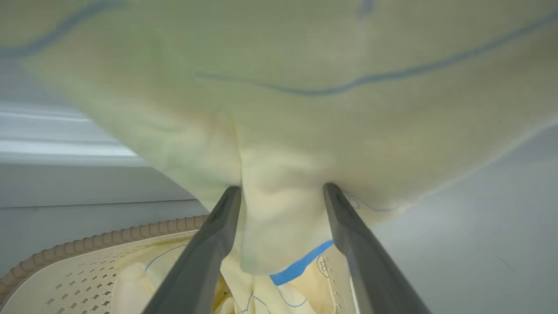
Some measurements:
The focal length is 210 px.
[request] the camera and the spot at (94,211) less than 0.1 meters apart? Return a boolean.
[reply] false
